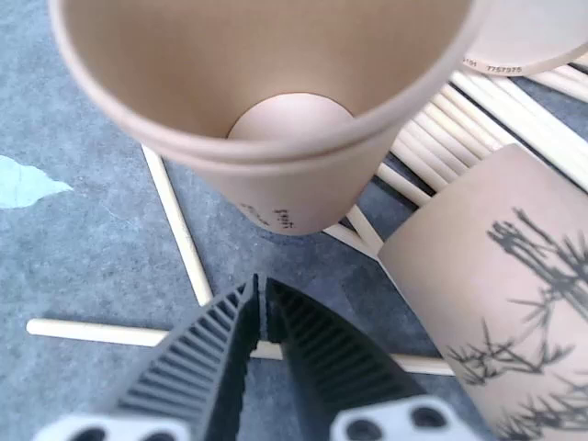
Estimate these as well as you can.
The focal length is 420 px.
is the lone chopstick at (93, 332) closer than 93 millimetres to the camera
no
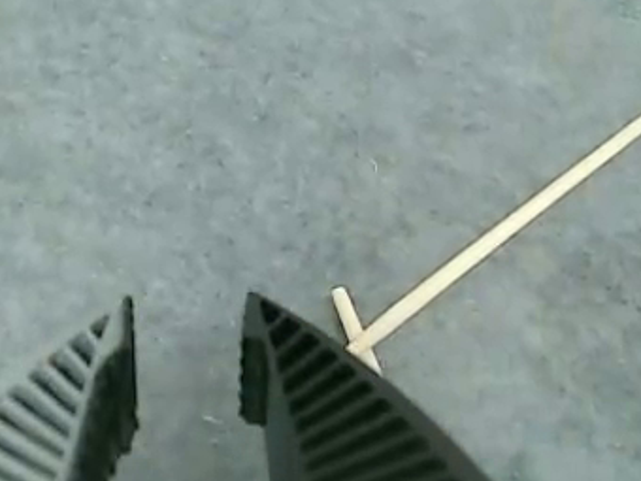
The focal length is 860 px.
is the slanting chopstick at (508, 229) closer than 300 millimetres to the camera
yes
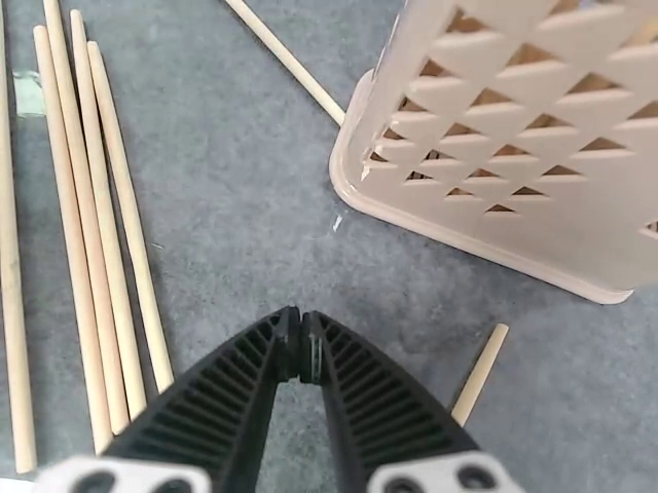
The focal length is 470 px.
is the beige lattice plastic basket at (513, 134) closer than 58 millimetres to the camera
no
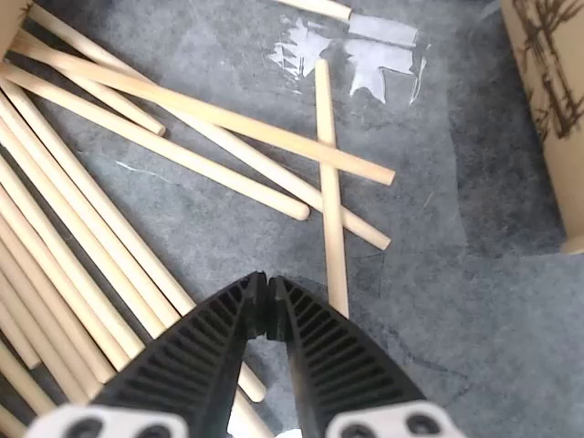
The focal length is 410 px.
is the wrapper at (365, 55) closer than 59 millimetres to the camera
no
